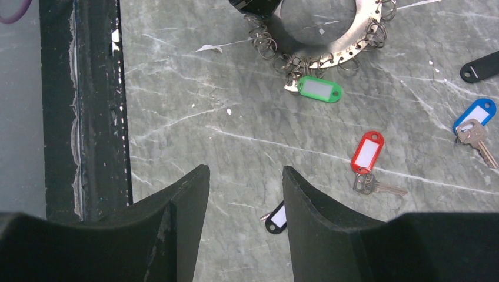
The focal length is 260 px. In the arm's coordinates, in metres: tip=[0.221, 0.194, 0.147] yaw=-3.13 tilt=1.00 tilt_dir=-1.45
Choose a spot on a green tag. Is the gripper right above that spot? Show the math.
Green tag: pixel (316, 88)
Going straight down, the gripper lands at: (269, 171)
Error right in the picture ≈ 0.053 m
Error up in the picture ≈ 0.091 m
Picture right, in the arm's axes = (cos(yaw), sin(yaw)) = (cos(-3.13), sin(-3.13)) = (-1.000, -0.012)
Picture up, in the arm's axes = (-sin(yaw), cos(yaw)) = (0.012, -1.000)
Move = error right * picture right + error up * picture up = 0.053 * (-1.000, -0.012) + 0.091 * (0.012, -1.000) = (-0.052, -0.092) m
Target = tip + move = (0.221, 0.194) + (-0.052, -0.092) = (0.169, 0.102) m
Length of the move = sqrt((-0.052)^2 + (-0.092)^2) = 0.106 m
Lined up (within 0.02 m)? 0.106 >= 0.02, so no
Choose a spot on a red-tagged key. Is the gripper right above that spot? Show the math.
Red-tagged key: pixel (371, 143)
Going straight down, the gripper lands at: (269, 171)
Error right in the picture ≈ 0.109 m
Error up in the picture ≈ 0.030 m
Picture right, in the arm's axes = (cos(yaw), sin(yaw)) = (cos(-3.13), sin(-3.13)) = (-1.000, -0.012)
Picture up, in the arm's axes = (-sin(yaw), cos(yaw)) = (0.012, -1.000)
Move = error right * picture right + error up * picture up = 0.109 * (-1.000, -0.012) + 0.030 * (0.012, -1.000) = (-0.109, -0.031) m
Target = tip + move = (0.221, 0.194) + (-0.109, -0.031) = (0.112, 0.163) m
Length of the move = sqrt((-0.109)^2 + (-0.031)^2) = 0.113 m
Lined up (within 0.02 m)? 0.113 >= 0.02, so no
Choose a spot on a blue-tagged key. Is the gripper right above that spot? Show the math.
Blue-tagged key: pixel (481, 111)
Going straight down, the gripper lands at: (269, 171)
Error right in the picture ≈ 0.217 m
Error up in the picture ≈ 0.060 m
Picture right, in the arm's axes = (cos(yaw), sin(yaw)) = (cos(-3.13), sin(-3.13)) = (-1.000, -0.012)
Picture up, in the arm's axes = (-sin(yaw), cos(yaw)) = (0.012, -1.000)
Move = error right * picture right + error up * picture up = 0.217 * (-1.000, -0.012) + 0.060 * (0.012, -1.000) = (-0.216, -0.063) m
Target = tip + move = (0.221, 0.194) + (-0.216, -0.063) = (0.005, 0.131) m
Length of the move = sqrt((-0.216)^2 + (-0.063)^2) = 0.225 m
Lined up (within 0.02 m)? 0.225 >= 0.02, so no
